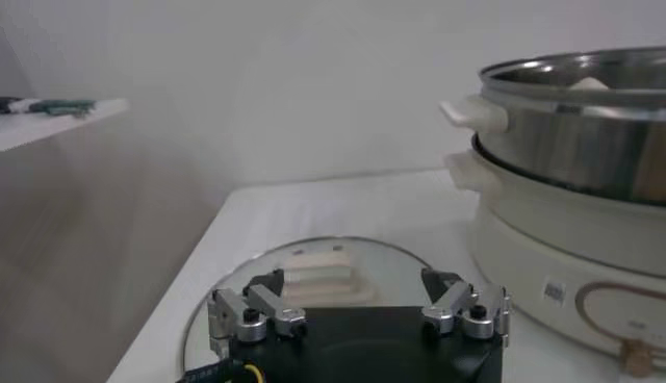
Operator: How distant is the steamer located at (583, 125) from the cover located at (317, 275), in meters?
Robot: I'd say 0.256 m.
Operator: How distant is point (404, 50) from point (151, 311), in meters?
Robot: I'd say 0.836 m.
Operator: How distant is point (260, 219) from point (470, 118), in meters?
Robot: I'd say 0.384 m.
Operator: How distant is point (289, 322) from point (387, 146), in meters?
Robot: I'd say 0.562 m.
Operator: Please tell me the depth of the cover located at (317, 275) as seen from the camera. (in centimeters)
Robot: I'd estimate 35.0 cm.
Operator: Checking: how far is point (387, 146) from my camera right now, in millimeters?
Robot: Maybe 679 mm.
